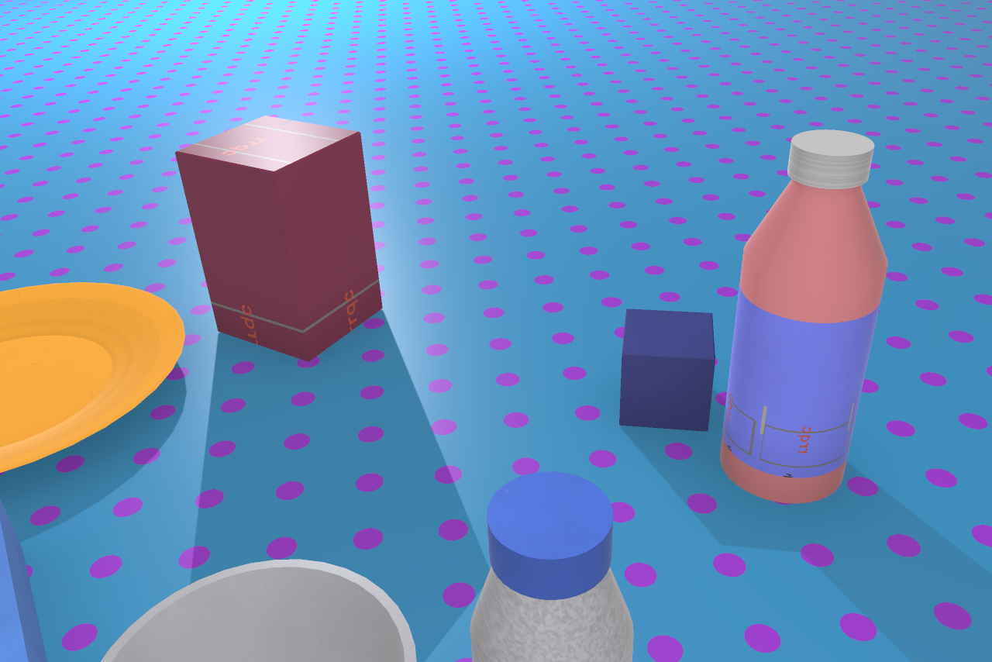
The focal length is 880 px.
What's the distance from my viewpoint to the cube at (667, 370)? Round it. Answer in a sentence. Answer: From the viewpoint of this photo, the cube at (667, 370) is 42 centimetres away.
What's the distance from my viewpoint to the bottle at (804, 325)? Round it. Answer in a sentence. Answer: From the viewpoint of this photo, the bottle at (804, 325) is 35 centimetres away.
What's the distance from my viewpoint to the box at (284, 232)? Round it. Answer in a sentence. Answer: From the viewpoint of this photo, the box at (284, 232) is 47 centimetres away.
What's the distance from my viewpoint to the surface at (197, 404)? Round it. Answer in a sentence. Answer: From the viewpoint of this photo, the surface at (197, 404) is 48 centimetres away.
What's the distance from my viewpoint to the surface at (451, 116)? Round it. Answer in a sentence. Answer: From the viewpoint of this photo, the surface at (451, 116) is 90 centimetres away.
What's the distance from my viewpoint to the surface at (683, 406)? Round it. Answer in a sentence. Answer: From the viewpoint of this photo, the surface at (683, 406) is 43 centimetres away.
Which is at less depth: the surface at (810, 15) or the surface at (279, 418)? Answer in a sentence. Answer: For the surface at (810, 15) versus the surface at (279, 418), closer to the camera is the surface at (279, 418).
